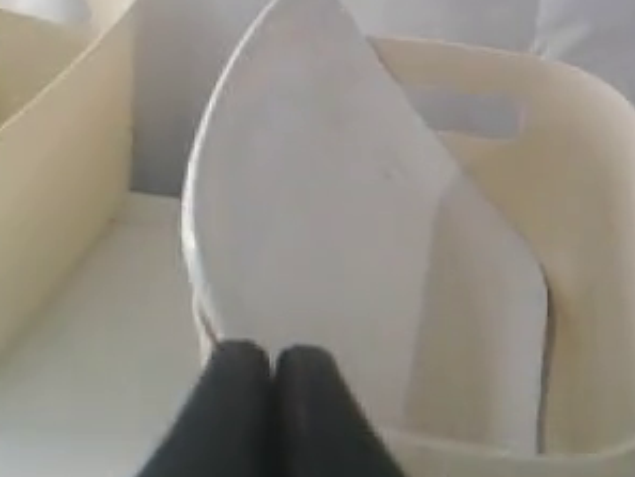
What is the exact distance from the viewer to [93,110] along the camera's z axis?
0.538m

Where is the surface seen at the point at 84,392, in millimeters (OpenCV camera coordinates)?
(-119, 78, 544)

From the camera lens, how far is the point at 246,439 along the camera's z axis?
0.095 m

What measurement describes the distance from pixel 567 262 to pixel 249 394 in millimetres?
473

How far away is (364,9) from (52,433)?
0.287 meters

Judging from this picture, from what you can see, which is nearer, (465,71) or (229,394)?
(229,394)

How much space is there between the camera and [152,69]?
0.655 metres

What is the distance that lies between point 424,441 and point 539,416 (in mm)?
193

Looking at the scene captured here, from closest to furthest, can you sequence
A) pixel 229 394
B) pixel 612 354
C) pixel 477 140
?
pixel 229 394 → pixel 612 354 → pixel 477 140

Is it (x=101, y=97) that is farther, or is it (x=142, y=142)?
(x=142, y=142)

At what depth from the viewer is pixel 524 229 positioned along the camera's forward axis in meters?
0.578

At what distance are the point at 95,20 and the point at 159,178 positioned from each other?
5.51 inches

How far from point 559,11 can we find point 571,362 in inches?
7.64

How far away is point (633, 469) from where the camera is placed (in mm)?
359

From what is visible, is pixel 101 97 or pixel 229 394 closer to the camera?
pixel 229 394

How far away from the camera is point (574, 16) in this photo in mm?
585

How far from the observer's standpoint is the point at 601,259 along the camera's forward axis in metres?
0.519

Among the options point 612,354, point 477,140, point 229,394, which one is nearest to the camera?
point 229,394

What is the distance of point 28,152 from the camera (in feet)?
1.590

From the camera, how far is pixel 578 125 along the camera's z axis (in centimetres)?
53.7

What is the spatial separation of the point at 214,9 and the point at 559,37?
0.659 ft

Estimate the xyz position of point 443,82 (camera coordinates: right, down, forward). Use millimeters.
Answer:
(65, -81, 541)

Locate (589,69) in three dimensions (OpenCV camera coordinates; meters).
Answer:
(0.155, -0.097, 0.605)
